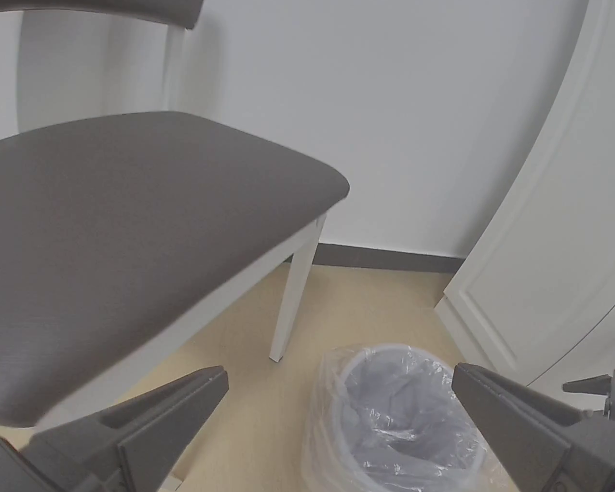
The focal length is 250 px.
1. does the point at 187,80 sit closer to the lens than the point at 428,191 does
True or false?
True
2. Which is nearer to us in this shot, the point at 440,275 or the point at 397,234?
point at 397,234
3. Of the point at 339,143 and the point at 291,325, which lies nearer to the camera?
point at 291,325
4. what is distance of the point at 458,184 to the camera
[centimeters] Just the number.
75.8
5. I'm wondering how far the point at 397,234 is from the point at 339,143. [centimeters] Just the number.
39.3
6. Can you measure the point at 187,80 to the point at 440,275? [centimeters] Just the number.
113.2
